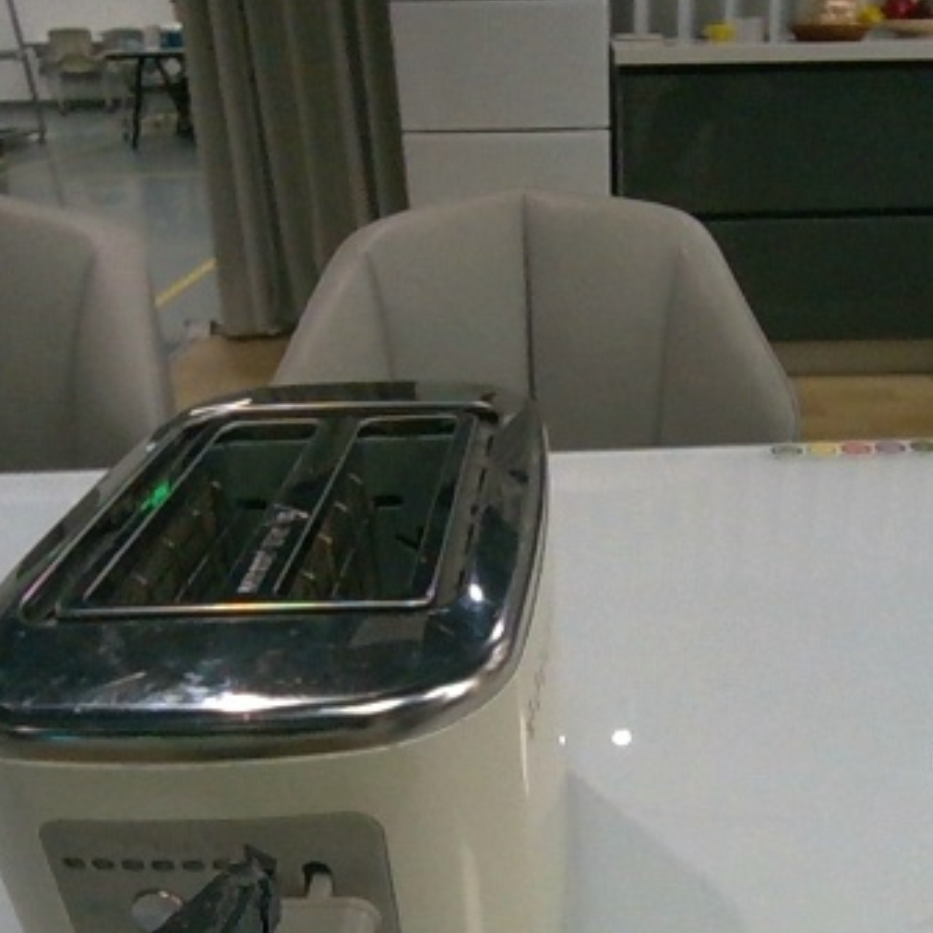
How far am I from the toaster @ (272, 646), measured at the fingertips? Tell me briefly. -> My estimate: 7.6 inches.
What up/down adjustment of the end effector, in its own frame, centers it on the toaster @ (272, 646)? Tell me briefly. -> The gripper should go 2.8 inches down.
